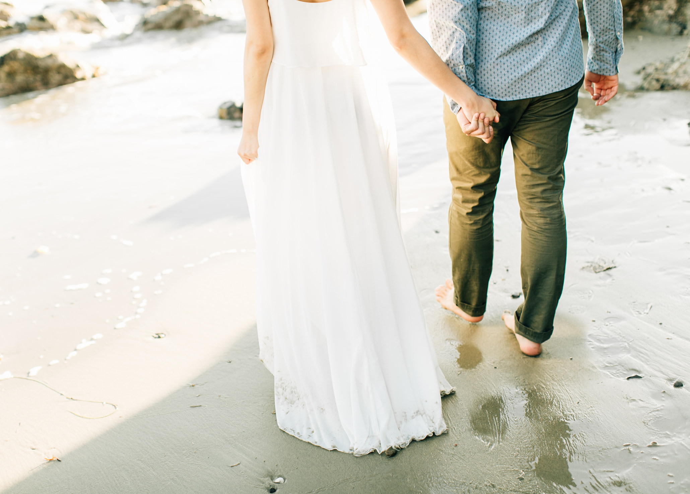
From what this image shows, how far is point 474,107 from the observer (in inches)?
59.8

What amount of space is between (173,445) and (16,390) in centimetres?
78

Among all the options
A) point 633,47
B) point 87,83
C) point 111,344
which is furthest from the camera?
point 87,83

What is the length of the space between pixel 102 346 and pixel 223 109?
11.7 ft

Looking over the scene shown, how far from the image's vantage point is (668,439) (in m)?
1.48

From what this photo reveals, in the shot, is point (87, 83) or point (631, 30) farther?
point (87, 83)

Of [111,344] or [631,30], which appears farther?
[631,30]

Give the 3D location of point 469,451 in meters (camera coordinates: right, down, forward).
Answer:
(0.38, 0.62, 1.52)

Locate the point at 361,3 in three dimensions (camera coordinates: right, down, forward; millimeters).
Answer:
(46, -682, 1411)

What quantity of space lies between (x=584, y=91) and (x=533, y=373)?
399cm

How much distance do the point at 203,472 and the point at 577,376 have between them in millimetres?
1296

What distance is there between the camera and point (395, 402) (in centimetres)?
157

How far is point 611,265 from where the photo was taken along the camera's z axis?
2334 millimetres

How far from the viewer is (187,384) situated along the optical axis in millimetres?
1909

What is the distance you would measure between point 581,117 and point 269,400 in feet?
11.6

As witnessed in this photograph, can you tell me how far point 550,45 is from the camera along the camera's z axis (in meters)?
1.50

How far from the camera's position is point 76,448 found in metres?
1.65

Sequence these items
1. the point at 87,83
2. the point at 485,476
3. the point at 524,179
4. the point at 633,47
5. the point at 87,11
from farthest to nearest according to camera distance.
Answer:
the point at 87,11
the point at 87,83
the point at 633,47
the point at 524,179
the point at 485,476

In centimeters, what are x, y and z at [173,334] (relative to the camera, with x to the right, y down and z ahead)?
(-75, 38, 221)

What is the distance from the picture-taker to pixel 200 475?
5.00 feet

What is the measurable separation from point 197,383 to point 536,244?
4.42ft

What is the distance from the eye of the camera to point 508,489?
1.39 meters

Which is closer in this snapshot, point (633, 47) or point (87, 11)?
point (633, 47)
